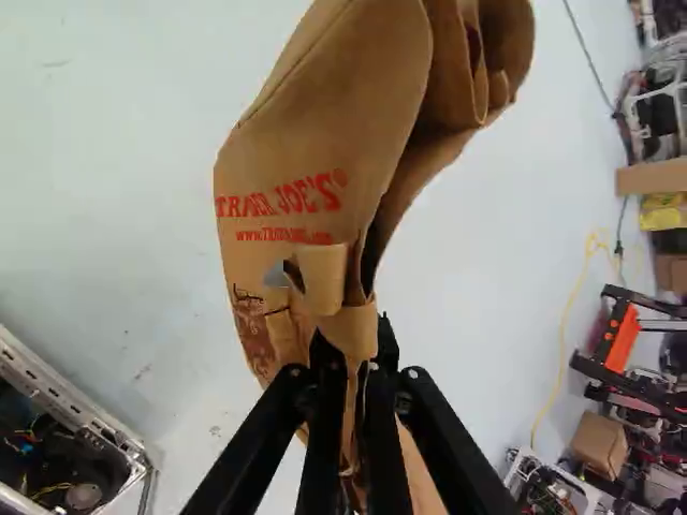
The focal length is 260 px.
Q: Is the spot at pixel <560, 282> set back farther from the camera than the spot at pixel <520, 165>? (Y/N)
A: Y
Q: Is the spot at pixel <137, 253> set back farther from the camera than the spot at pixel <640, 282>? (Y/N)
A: N
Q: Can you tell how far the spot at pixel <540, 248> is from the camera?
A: roughly 145 cm
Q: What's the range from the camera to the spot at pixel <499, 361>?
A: roughly 136 cm
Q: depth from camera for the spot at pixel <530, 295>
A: roughly 144 cm
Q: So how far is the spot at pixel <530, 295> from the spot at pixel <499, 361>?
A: roughly 42 cm
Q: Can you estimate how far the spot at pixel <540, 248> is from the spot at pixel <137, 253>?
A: roughly 179 cm
